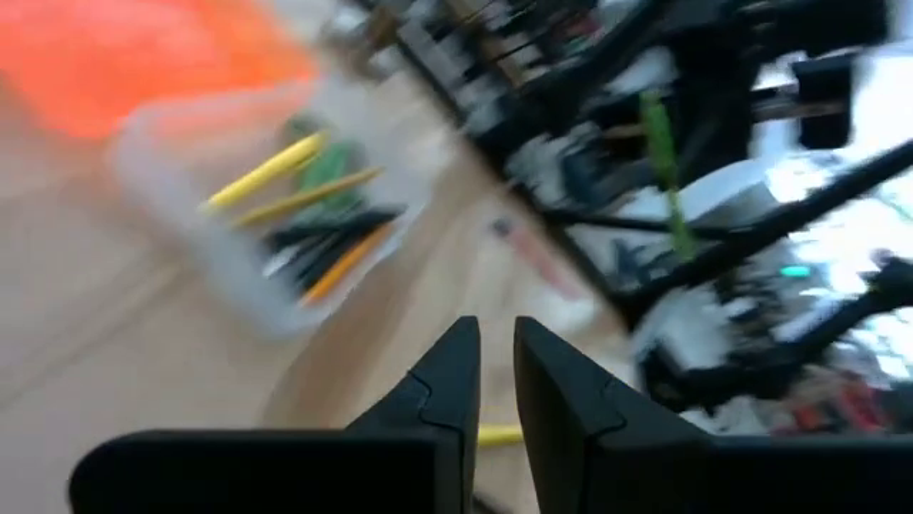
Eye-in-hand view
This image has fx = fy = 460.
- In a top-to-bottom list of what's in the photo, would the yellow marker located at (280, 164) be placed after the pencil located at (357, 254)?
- No.
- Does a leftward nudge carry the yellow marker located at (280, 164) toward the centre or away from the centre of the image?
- Away from the centre.
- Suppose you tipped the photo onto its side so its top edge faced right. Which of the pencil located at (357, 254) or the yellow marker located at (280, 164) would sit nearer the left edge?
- The pencil.
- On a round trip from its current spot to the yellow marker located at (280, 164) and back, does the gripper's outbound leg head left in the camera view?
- Yes.
